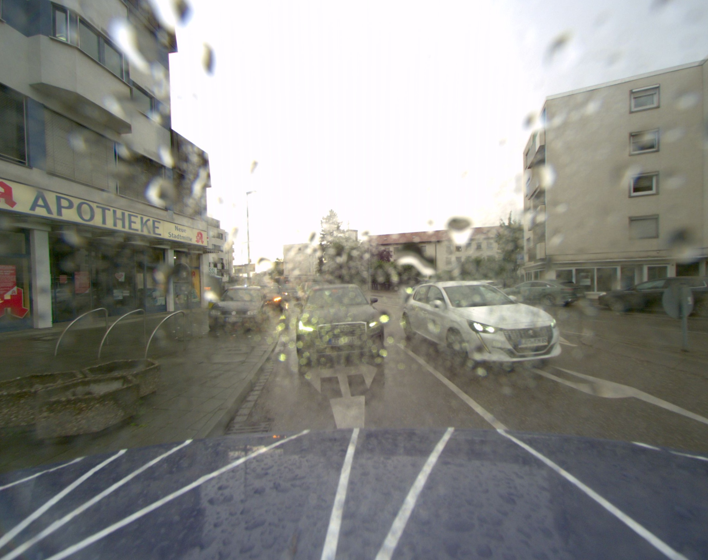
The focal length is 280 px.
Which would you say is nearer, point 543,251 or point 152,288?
point 152,288

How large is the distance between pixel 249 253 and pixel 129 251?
8595 millimetres

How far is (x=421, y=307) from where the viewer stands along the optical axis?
655cm

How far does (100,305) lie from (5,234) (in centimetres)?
590

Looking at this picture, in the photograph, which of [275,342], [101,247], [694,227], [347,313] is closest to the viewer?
[347,313]

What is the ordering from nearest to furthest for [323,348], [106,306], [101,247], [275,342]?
[323,348] → [275,342] → [101,247] → [106,306]

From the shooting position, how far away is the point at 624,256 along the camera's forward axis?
18480 mm

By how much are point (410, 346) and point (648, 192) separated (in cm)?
2725

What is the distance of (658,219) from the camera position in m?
17.8

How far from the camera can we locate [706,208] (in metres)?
16.7

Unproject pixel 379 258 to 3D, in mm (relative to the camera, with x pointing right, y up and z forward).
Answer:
(4867, 3993, 52273)

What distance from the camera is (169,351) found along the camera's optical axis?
6821mm

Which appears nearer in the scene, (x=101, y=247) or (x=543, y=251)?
(x=101, y=247)

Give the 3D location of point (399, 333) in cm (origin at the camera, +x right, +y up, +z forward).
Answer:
(142, -166, 866)

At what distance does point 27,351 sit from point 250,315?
16.2 ft

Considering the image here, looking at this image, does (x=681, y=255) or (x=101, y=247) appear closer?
(x=101, y=247)

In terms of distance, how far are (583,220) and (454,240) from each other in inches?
1442

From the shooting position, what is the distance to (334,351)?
188 inches

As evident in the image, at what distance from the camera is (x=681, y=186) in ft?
57.1

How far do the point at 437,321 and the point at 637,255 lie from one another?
21.4m

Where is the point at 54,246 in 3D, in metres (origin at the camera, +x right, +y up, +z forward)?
(-10.81, 1.19, 10.27)

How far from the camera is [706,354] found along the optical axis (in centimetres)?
546

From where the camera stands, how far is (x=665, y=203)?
17688 mm
